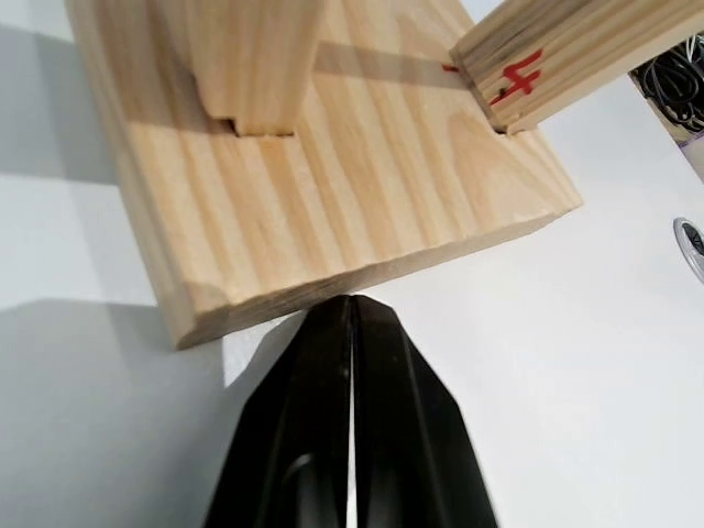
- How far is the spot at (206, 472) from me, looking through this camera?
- I'd say 7.4 cm.
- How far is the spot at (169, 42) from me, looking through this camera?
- I'd say 7.7 cm.
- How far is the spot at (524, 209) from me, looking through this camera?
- I'd say 12.3 cm.
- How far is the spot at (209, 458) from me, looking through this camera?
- I'd say 7.5 cm.
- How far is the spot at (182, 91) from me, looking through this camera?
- I'd say 7.4 cm.
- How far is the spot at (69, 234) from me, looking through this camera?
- I'd say 7.7 cm.
